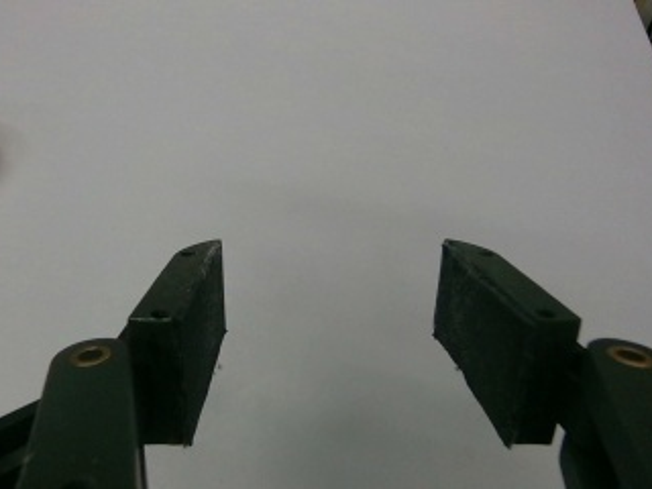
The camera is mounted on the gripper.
The surface at (553, 70): less than 33 centimeters from camera?
(A) No
(B) Yes
=> B
need distance the surface at (569, 141) to the surface at (17, 439)
(A) 110.5 centimeters
(B) 23.2 centimeters
(C) 241.5 centimeters
(D) 50.6 centimeters
=> B
From this vantage point, how far off is the surface at (17, 439)?
(A) 8.8 centimeters
(B) 2.6 centimeters
(C) 3.9 centimeters
(D) 5.9 centimeters
=> D
Measure the straight-line distance from the surface at (579, 182) to the surface at (606, 180).
(A) 1.2 centimeters
(B) 2.4 centimeters
(C) 4.7 centimeters
=> A
i need the depth for the surface at (606, 180)
(A) 12.7 centimeters
(B) 19.9 centimeters
=> B
Which sits closer to the camera, the surface at (518, 331) or the surface at (579, 182), in this frame?
(A) the surface at (518, 331)
(B) the surface at (579, 182)
=> A
Can you tell how far the surface at (569, 141) is from the camera?
(A) 46.9 centimeters
(B) 69.5 centimeters
(C) 21.3 centimeters
(D) 31.6 centimeters
=> C
From the surface at (553, 70), how far is the surface at (216, 432)?
(A) 15.2 centimeters
(B) 24.8 centimeters
(C) 40.3 centimeters
(D) 9.3 centimeters
=> B
